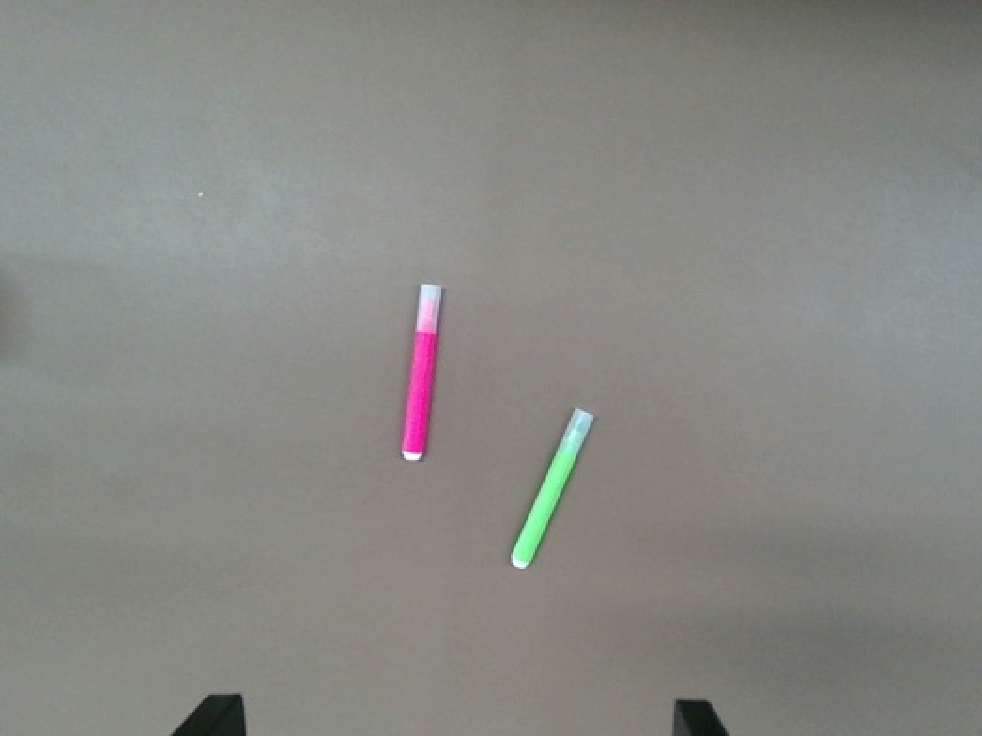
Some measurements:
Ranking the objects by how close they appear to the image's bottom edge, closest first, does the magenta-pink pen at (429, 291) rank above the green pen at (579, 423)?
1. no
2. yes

1

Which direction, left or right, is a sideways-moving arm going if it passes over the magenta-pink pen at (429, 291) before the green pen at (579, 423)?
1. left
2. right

2

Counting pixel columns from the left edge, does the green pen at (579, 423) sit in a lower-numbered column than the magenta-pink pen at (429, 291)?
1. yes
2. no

2

